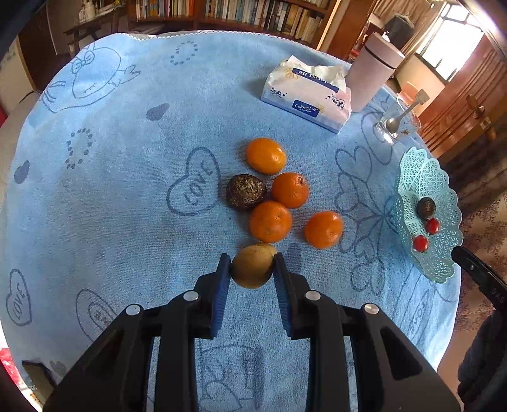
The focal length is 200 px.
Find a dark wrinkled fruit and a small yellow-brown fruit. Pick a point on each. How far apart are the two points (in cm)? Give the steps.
Dark wrinkled fruit: at (245, 190), depth ~ 18.6 cm
Small yellow-brown fruit: at (252, 263), depth ~ 11.0 cm
Difference across the image ~ 5.0 cm
Depth difference = 18.6 - 11.0 = 7.6 cm
Total distance = sqrt(difference across the image**2 + depth difference**2) = sqrt(5.0**2 + 7.6**2) = 9.1 cm
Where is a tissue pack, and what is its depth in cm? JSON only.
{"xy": [316, 93], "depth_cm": 22.0}
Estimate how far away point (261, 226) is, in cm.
17.3
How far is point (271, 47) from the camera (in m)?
0.293
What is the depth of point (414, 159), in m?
0.236
